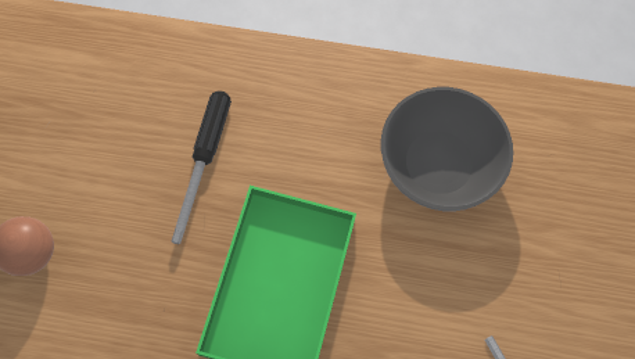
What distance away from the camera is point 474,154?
632mm

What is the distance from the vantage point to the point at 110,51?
666 mm

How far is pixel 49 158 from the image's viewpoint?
630 mm

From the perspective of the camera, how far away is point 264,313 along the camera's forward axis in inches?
23.09

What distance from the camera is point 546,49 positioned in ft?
5.640

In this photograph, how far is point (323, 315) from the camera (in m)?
0.587
